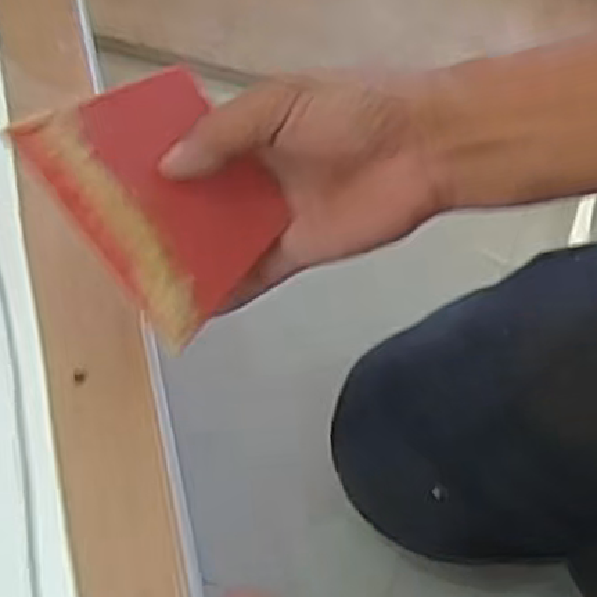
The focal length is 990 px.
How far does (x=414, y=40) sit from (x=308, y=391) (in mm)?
310

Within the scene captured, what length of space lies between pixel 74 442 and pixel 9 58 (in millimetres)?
216

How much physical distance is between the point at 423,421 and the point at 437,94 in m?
0.23

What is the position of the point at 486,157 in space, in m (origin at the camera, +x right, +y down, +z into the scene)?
(0.076, -0.057, 0.395)

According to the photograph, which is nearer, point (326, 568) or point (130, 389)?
point (130, 389)

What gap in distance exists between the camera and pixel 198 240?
1.424 feet

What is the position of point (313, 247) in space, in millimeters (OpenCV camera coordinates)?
(7, -23, 444)

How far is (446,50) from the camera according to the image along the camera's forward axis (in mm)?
827

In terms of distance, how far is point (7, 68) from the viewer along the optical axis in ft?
1.74

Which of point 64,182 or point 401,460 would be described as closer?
point 64,182

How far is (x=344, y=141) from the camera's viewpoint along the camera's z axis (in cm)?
40.8

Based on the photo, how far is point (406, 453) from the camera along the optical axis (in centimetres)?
58.2

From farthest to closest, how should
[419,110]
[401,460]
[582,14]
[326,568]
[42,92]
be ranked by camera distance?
[582,14] → [326,568] → [401,460] → [42,92] → [419,110]

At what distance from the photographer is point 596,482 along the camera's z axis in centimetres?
49.8

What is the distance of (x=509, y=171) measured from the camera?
0.40 metres

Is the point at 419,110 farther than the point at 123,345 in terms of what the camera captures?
No

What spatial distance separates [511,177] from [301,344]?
369 millimetres

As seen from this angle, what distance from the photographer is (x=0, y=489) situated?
0.48 metres

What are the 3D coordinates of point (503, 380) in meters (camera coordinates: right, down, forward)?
(0.114, 0.045, 0.541)

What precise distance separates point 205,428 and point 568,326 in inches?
12.57

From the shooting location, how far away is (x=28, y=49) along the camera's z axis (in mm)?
537

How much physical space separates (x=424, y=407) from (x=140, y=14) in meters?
0.46

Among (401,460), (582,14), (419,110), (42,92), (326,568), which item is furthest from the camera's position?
(582,14)
